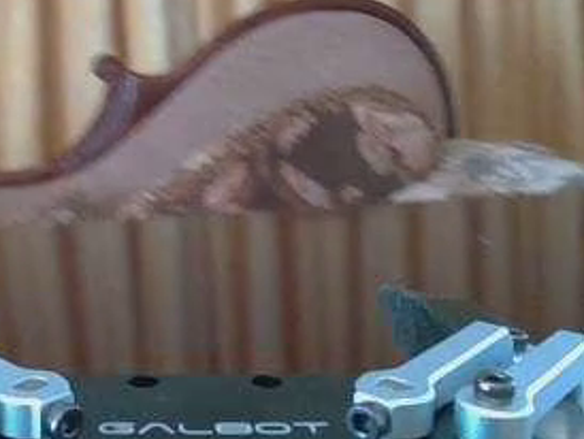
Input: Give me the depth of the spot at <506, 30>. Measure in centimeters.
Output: 264.2 centimeters
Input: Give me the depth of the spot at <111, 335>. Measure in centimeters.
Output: 48.9 centimeters
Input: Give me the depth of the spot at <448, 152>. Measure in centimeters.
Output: 182.1 centimeters
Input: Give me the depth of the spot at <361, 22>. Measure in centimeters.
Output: 197.6 centimeters
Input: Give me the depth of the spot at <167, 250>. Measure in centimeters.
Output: 67.0 centimeters
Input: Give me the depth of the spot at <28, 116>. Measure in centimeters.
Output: 241.2 centimeters
